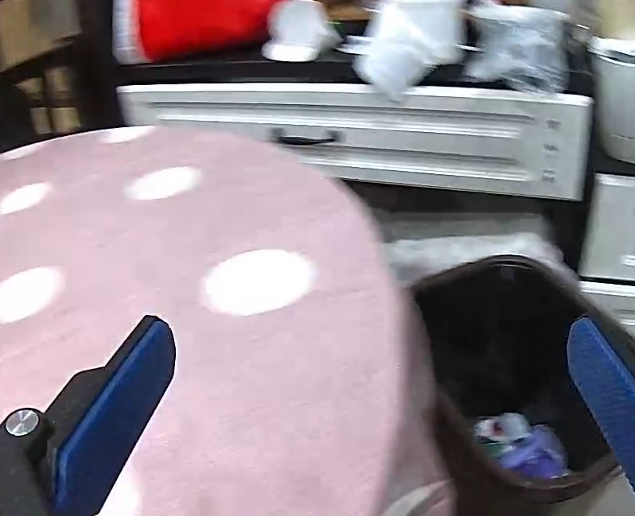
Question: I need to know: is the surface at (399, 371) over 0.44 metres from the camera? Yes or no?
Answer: No

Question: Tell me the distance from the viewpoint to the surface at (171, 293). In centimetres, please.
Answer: About 31.7 centimetres

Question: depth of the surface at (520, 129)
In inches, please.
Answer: About 22.2 inches

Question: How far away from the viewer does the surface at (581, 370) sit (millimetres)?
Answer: About 104 millimetres

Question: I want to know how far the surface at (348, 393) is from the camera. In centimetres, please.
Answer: About 23.5 centimetres

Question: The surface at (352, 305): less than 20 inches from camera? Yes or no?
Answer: Yes

